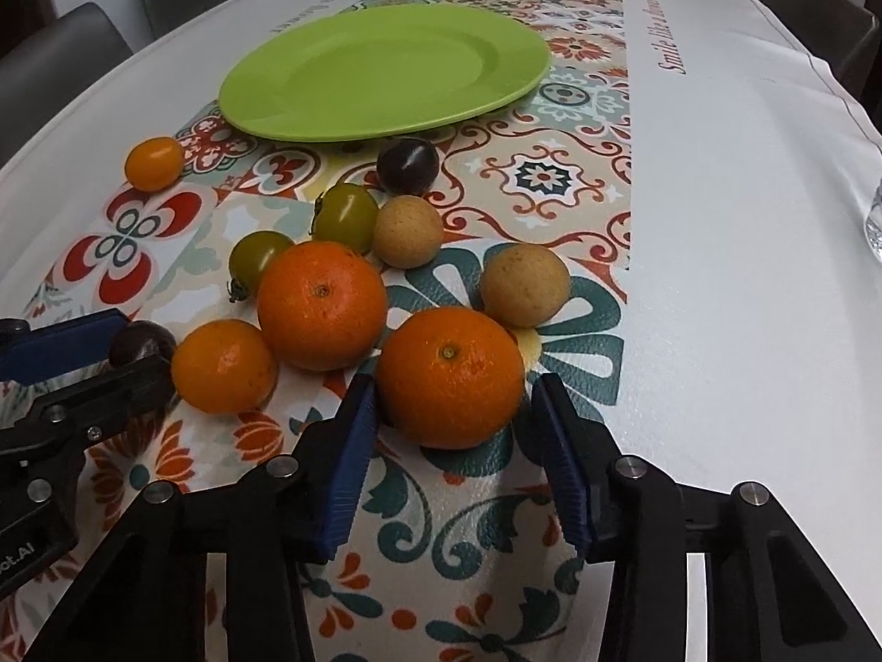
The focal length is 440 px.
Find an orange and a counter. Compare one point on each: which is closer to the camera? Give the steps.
Orange: at (451, 377), depth ≈ 10.3 cm
Counter: at (766, 218), depth ≈ 18.5 cm
Comparison: 10.3 < 18.5
Answer: orange
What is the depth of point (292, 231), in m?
0.182
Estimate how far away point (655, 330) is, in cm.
14.6
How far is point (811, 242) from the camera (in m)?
0.175
